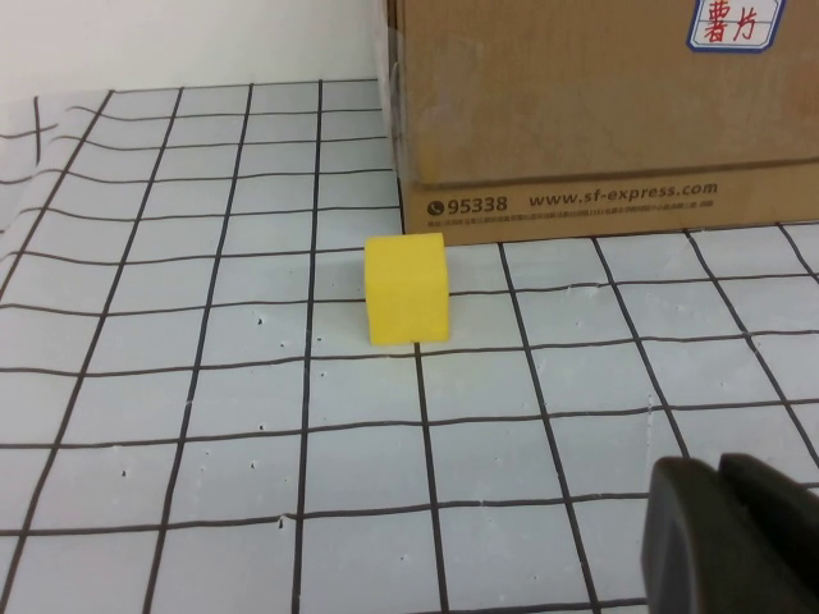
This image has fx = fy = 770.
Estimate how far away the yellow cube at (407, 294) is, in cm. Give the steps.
Actual span ≈ 4.9 cm
Edge pixels: (404, 234), (410, 341)
Span in the image = √((410 − 404)² + (341 − 234)²) = 107 px
Depth = focal length × actual span / span in the image = 770 × 4.9 / 107 = 35.3 cm
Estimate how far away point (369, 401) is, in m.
0.325
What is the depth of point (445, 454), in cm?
30.3
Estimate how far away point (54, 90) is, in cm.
55.2
